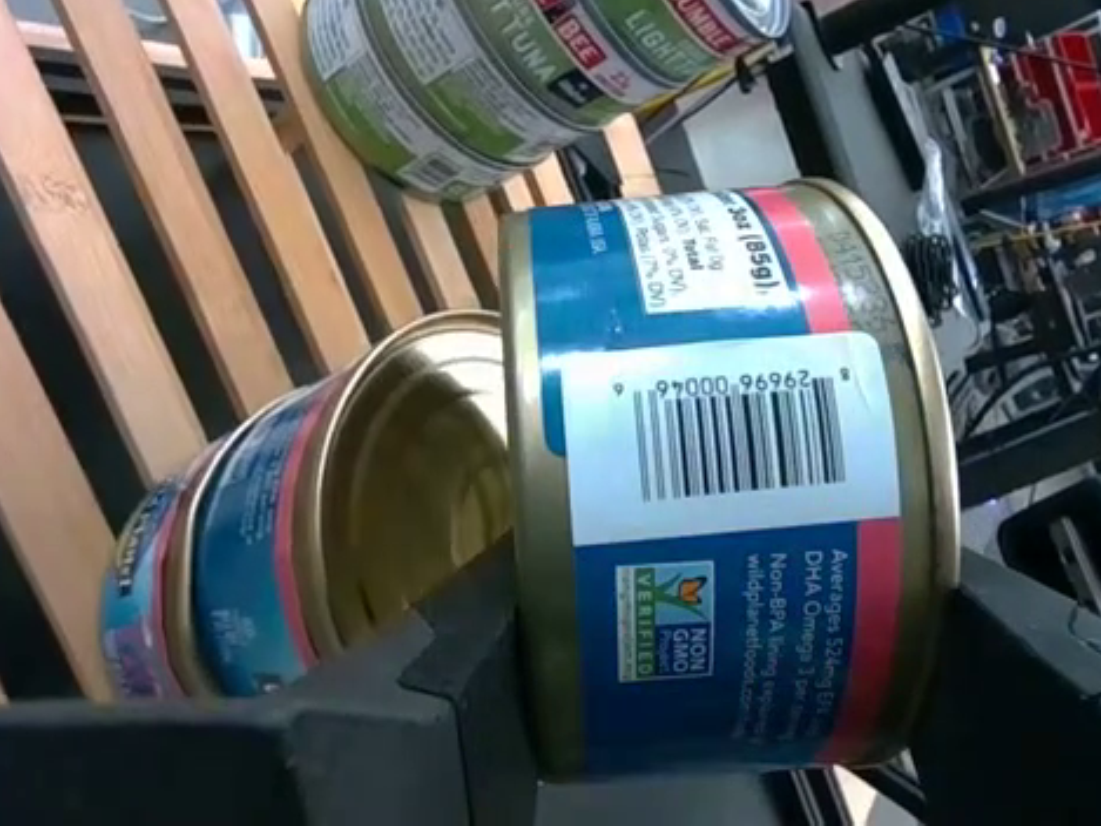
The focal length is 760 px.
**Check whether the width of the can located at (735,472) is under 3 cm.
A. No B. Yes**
A

